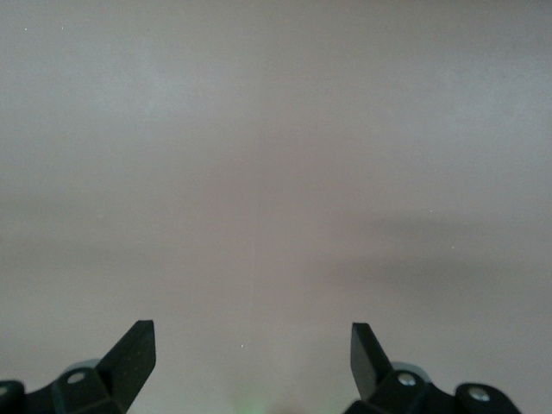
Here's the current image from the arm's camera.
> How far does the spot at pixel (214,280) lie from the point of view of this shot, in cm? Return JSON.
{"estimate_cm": 61.3}
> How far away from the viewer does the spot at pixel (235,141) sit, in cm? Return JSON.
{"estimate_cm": 56.0}
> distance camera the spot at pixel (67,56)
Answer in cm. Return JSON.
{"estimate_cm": 53.9}
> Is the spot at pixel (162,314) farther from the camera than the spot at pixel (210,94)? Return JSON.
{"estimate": true}
